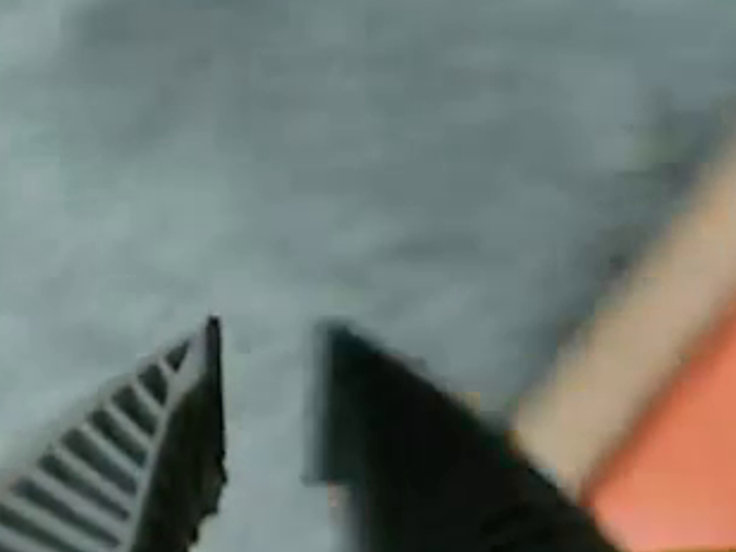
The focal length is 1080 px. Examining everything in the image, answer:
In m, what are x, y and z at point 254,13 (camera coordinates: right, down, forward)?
(-0.015, -0.034, 0.139)

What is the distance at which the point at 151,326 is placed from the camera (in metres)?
0.154

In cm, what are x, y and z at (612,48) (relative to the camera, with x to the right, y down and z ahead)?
(3.2, -2.9, 14.1)

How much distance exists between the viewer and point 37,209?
150 millimetres

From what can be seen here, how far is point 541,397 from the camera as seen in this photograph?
155 mm

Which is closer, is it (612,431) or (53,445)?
(53,445)

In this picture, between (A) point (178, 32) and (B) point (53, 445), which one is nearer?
(B) point (53, 445)

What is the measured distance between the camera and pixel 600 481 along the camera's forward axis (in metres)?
0.153

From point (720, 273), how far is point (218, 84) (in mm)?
70

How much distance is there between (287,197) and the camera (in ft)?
0.479

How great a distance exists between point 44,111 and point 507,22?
0.063m

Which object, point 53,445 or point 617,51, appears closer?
point 53,445

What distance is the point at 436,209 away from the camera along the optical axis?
0.485 feet

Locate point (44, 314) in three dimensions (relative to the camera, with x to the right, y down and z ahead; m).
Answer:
(-0.047, 0.006, 0.156)

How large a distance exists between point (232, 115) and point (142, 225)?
2.0cm

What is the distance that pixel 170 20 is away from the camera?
0.457ft

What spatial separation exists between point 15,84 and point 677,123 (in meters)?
0.089

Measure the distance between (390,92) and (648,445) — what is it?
0.057 metres

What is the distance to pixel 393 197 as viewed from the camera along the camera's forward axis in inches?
5.80

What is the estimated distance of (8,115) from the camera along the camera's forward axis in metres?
0.146

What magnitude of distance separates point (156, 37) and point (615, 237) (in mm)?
67
